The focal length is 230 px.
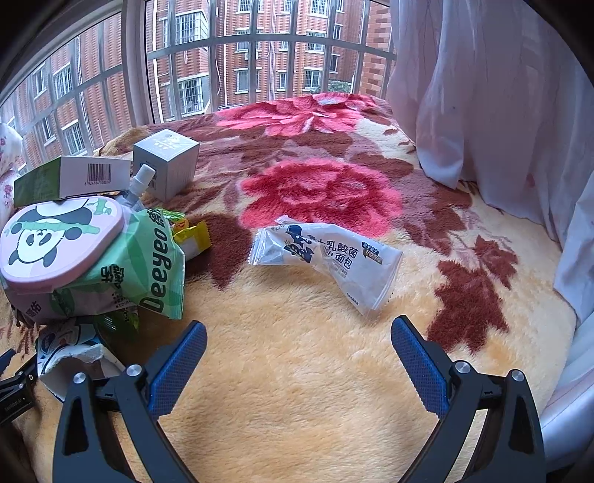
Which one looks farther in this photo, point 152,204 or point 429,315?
point 152,204

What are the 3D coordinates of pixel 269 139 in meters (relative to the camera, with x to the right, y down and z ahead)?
(-0.052, -0.204, 0.356)

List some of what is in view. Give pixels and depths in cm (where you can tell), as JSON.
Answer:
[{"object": "yellow wrapper", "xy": [195, 237], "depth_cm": 17.7}, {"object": "green snack bag", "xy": [156, 268], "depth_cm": 11.7}, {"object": "white bread wrapper", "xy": [327, 260], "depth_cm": 16.8}, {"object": "pink panda lid", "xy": [55, 237]}]

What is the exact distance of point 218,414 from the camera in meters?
0.101

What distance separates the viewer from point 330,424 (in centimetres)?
9.9

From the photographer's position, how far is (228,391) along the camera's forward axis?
4.46 inches

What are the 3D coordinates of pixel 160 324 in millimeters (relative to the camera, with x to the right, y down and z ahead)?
(-108, 51, 148)

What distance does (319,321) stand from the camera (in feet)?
0.508

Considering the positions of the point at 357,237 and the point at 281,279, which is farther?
the point at 281,279

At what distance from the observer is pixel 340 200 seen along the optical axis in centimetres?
25.4

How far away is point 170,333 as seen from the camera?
0.473ft

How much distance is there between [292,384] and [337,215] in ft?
0.587

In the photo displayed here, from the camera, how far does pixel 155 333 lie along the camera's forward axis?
14.3 cm

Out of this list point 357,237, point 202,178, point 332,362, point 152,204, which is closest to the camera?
point 332,362

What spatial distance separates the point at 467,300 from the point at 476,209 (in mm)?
228

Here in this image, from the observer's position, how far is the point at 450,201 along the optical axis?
0.286 meters

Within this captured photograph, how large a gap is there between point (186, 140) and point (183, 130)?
258mm

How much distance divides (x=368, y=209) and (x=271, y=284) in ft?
0.476
